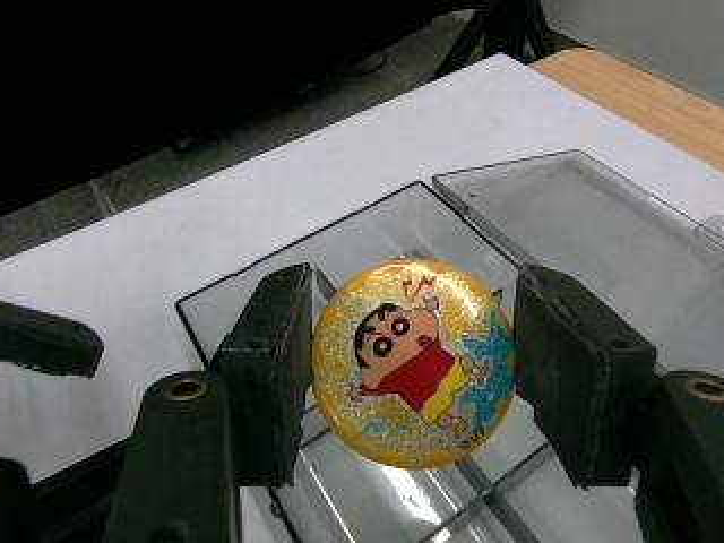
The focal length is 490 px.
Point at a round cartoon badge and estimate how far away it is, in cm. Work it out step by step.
Location: (412, 356)
Opposite edges: (412, 259), (412, 467)
Apparent size = 467 − 259 = 208 px
Physical size ≈ 3.7 cm
Distance from the camera = focal length × physical size ÷ apparent size = 490 × 3.7 ÷ 208 = 8.7 cm
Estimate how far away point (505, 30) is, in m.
1.262
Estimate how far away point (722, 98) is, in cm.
114.1
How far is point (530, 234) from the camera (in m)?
0.257
